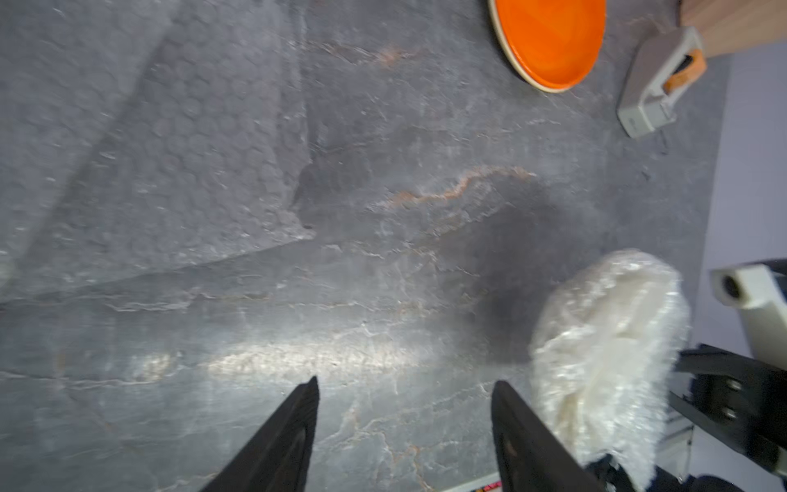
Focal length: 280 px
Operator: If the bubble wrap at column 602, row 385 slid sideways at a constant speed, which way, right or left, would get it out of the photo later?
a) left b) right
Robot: a)
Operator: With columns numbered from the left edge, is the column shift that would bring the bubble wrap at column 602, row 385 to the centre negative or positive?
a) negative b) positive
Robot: a)
